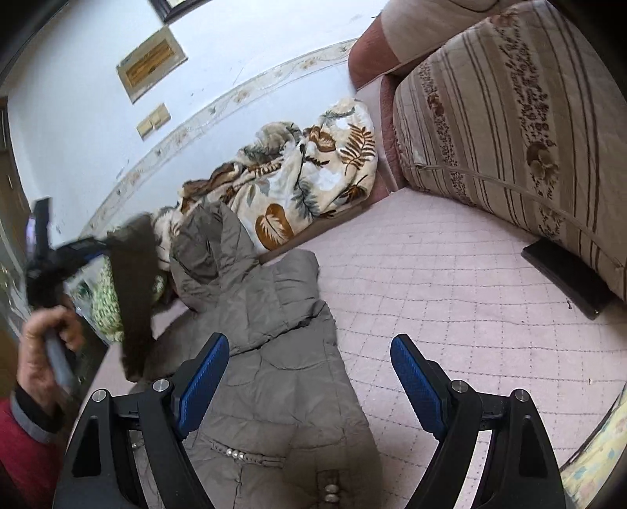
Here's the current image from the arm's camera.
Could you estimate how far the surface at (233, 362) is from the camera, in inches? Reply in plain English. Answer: In this image, the depth of the surface at (233, 362) is roughly 13.9 in.
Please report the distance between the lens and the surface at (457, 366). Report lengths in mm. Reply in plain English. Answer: The range from the camera to the surface at (457, 366) is 203 mm.
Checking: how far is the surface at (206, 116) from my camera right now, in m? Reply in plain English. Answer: Measured from the camera, the surface at (206, 116) is 0.780 m away.
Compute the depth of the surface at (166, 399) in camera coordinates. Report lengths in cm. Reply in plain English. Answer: From the viewpoint of this photo, the surface at (166, 399) is 6.3 cm away.
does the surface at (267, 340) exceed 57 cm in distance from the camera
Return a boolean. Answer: false
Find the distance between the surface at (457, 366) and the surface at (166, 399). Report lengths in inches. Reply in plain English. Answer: As the crow flies, the surface at (457, 366) to the surface at (166, 399) is 10.0 in.
